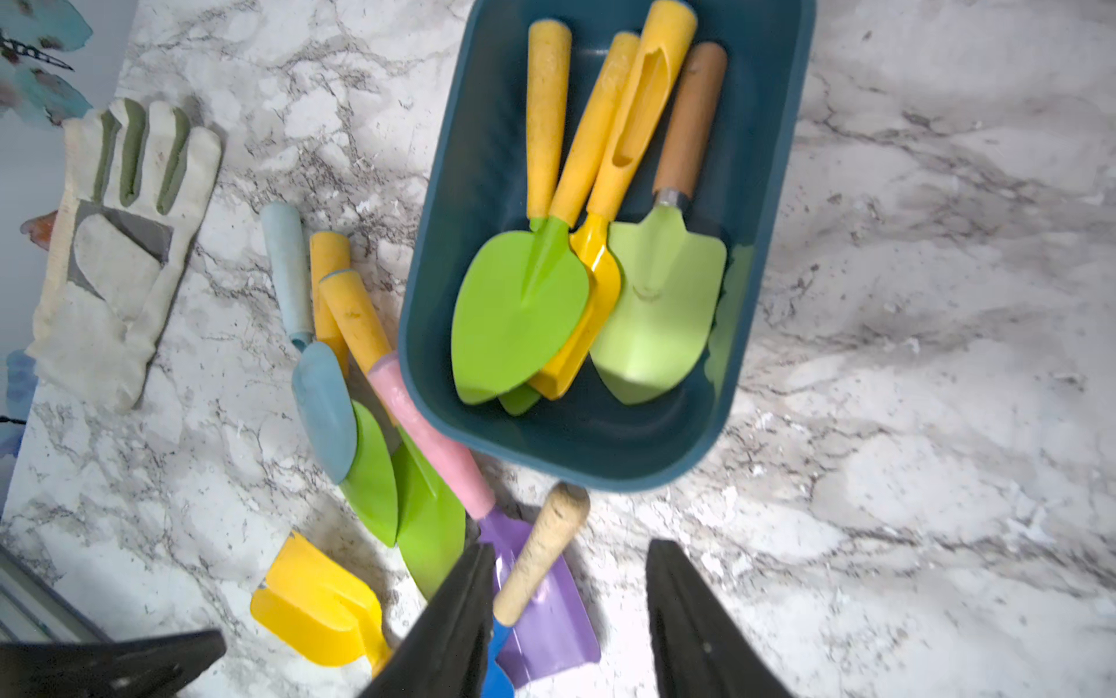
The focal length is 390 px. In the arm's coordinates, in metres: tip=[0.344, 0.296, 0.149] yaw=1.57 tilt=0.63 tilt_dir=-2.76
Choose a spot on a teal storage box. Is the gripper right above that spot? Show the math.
Teal storage box: pixel (602, 444)
Going straight down, the gripper lands at: (608, 494)
Offset right in the picture: about -0.010 m
Offset up in the picture: about 0.014 m
Picture right, in the arm's axes = (cos(yaw), sin(yaw)) = (cos(1.57), sin(1.57)) = (0.001, 1.000)
Picture up, in the arm's axes = (-sin(yaw), cos(yaw)) = (-1.000, 0.001)
Move = offset right * picture right + offset up * picture up = -0.010 * (0.001, 1.000) + 0.014 * (-1.000, 0.001) = (-0.014, -0.010) m
Target = tip + move = (0.344, 0.296) + (-0.014, -0.010) = (0.330, 0.286) m
Distance to move = sqrt((-0.014)^2 + (-0.010)^2) = 0.017 m
Lined up (within 0.02 m)? 0.017 < 0.02, so yes
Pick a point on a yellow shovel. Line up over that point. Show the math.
Yellow shovel: pixel (641, 110)
Going straight down, the gripper lands at: (608, 494)
Offset right in the picture: about 0.015 m
Offset up in the picture: about 0.181 m
Picture right, in the arm's axes = (cos(yaw), sin(yaw)) = (cos(1.57), sin(1.57)) = (0.001, 1.000)
Picture up, in the arm's axes = (-sin(yaw), cos(yaw)) = (-1.000, 0.001)
Move = offset right * picture right + offset up * picture up = 0.015 * (0.001, 1.000) + 0.181 * (-1.000, 0.001) = (-0.181, 0.015) m
Target = tip + move = (0.344, 0.296) + (-0.181, 0.015) = (0.163, 0.311) m
Distance to move = sqrt((-0.181)^2 + 0.015^2) = 0.182 m
Lined up before the move (within 0.02 m)? 0.182 >= 0.02, so no
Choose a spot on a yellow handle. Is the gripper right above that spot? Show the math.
Yellow handle: pixel (653, 52)
Going straight down, the gripper lands at: (608, 494)
Offset right in the picture: about 0.022 m
Offset up in the picture: about 0.200 m
Picture right, in the arm's axes = (cos(yaw), sin(yaw)) = (cos(1.57), sin(1.57)) = (0.001, 1.000)
Picture up, in the arm's axes = (-sin(yaw), cos(yaw)) = (-1.000, 0.001)
Move = offset right * picture right + offset up * picture up = 0.022 * (0.001, 1.000) + 0.200 * (-1.000, 0.001) = (-0.200, 0.022) m
Target = tip + move = (0.344, 0.296) + (-0.200, 0.022) = (0.144, 0.318) m
Distance to move = sqrt((-0.200)^2 + 0.022^2) = 0.201 m
Lined up (within 0.02 m)? 0.201 >= 0.02, so no
